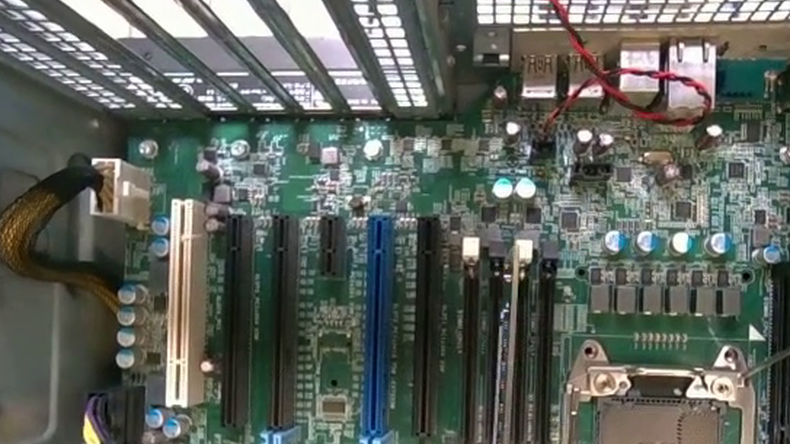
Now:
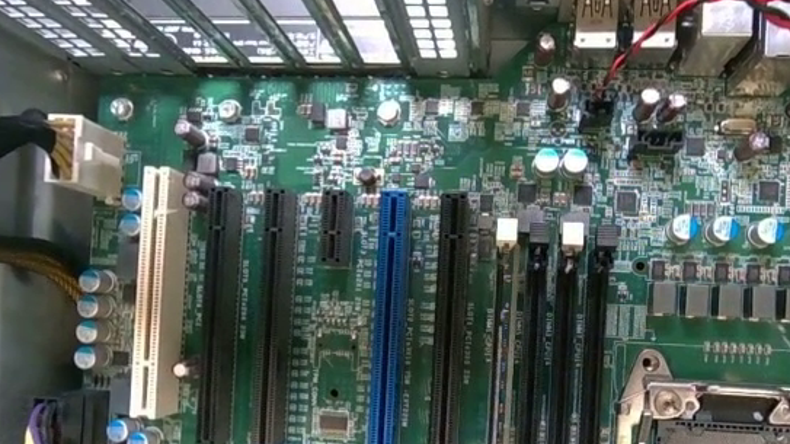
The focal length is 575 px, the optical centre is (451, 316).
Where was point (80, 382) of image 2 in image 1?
[120, 379]
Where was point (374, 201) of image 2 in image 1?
[363, 223]
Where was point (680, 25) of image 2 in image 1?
[604, 82]
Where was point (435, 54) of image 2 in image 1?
[409, 104]
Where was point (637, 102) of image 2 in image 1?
[576, 139]
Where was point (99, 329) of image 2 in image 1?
[136, 335]
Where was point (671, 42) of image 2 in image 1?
[599, 93]
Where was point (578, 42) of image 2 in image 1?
[525, 93]
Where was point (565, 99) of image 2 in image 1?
[517, 137]
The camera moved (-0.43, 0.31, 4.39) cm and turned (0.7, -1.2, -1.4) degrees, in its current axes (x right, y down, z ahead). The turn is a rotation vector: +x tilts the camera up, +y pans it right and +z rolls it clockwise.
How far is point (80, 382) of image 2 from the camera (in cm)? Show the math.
Same point in image 1: (120, 379)
Lens distortion: small
Without the rotation = (120, 379) rotated by (-0.7, 1.2, 1.4) degrees = (134, 377)
Parallax in x = 134 − 80 = 54 px
Pixels from centre = 134 − 451 = -317 px
Depth = (focal length × move right − pixels from centre × move ahead) / parallax = (575 × (-0.43) − (-317) × 4.39) / 54 = (-247.25 − (-1391.63)) / 54 = 1144.38 / 54 = 21.2 cm
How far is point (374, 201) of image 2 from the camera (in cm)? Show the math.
Same point in image 1: (363, 223)
Lens distortion: small
Without the rotation = (363, 223) rotated by (-0.7, 1.2, 1.4) degrees = (378, 228)
Parallax in y = 228 − 201 = 27 px
Pixels from centre = 228 − 316 = -88 px
Depth = (focal length × move down − pixels from centre × move ahead) / parallax = (575 × 0.31 − (-88) × 4.39) / 27 = (178.25 − (-386.32)) / 27 = 564.57 / 27 = 20.9 cm
